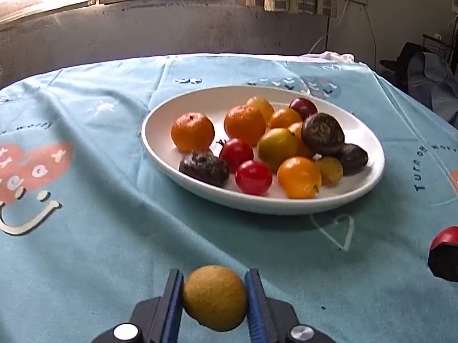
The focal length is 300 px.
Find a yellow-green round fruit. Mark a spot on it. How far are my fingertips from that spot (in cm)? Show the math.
Where the fingertips would meet: at (212, 278), depth: about 13.1 cm
Yellow-green round fruit: at (213, 292), depth: about 10.7 cm
Forward = object depth - fingertip depth = 10.7 - 13.1 = -2.4 cm
Right of the fingertips: about 0.1 cm
Down from the fingertips: about -0.1 cm
Total distance = sqrt(forward^2 + right^2 + down^2) = sqrt((-2.4)^2 + 0.1^2 + (-0.1)^2) = 2.4 cm
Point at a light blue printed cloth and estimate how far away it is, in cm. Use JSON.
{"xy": [5, 303], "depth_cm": 16.2}
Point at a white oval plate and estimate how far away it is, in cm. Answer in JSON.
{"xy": [213, 101], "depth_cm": 37.7}
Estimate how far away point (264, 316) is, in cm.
9.0
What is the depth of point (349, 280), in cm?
19.3
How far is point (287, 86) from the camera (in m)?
0.423
